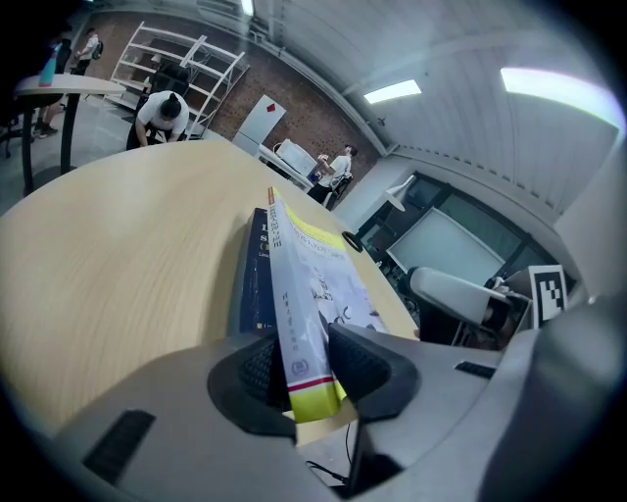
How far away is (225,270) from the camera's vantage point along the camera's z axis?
0.538 ft

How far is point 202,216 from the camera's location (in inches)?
7.52

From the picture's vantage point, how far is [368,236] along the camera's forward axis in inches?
132.96

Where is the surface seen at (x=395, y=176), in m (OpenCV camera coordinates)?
(1.840, -1.649, 2.820)

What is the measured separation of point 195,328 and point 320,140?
393.6 centimetres

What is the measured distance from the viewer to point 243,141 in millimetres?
2238

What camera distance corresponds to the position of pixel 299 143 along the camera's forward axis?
2954 mm

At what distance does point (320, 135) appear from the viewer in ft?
9.534

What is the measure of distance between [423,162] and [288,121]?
294.3 cm

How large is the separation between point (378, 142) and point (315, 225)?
3.701m

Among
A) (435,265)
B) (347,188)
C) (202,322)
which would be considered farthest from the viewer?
(347,188)

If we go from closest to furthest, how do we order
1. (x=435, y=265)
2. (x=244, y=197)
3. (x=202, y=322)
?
(x=202, y=322) < (x=244, y=197) < (x=435, y=265)

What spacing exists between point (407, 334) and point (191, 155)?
82.2cm

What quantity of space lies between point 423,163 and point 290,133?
2.879m

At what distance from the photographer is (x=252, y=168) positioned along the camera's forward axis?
0.545 meters

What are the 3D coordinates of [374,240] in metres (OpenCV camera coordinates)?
(1.416, -0.245, 3.187)

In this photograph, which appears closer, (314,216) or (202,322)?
(202,322)

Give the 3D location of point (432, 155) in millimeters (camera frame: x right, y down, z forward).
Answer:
(2342, -1871, 2100)

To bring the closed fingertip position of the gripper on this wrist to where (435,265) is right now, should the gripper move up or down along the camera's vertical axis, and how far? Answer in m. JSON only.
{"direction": "down", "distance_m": 0.163}

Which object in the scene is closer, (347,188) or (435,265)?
(435,265)

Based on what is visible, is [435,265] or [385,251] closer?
[435,265]

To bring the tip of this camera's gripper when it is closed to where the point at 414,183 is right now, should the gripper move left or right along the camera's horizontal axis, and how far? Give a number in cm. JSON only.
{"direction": "right", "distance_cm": 230.8}

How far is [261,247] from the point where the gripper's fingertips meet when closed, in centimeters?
11.1

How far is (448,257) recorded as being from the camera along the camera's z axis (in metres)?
1.817

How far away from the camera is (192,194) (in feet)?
0.669

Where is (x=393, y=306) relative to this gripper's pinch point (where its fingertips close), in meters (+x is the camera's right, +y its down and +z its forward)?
(0.295, 0.151, 0.383)

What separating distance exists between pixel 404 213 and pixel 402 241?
69.1 centimetres
